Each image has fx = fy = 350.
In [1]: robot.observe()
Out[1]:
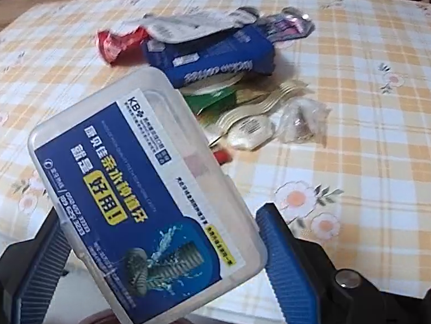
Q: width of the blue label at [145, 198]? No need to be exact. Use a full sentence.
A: Side to side, the width of the blue label at [145, 198] is about 39mm.
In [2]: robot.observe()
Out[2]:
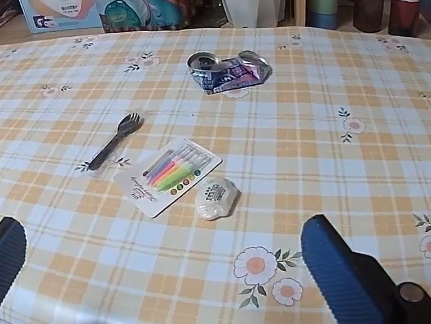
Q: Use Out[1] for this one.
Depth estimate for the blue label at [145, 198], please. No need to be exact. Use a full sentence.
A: Looking through the camera, the blue label at [145, 198] is about 103mm away.
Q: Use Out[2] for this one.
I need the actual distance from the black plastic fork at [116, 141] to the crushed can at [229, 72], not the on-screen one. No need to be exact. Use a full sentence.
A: The distance separating the black plastic fork at [116, 141] and the crushed can at [229, 72] is roughly 202mm.
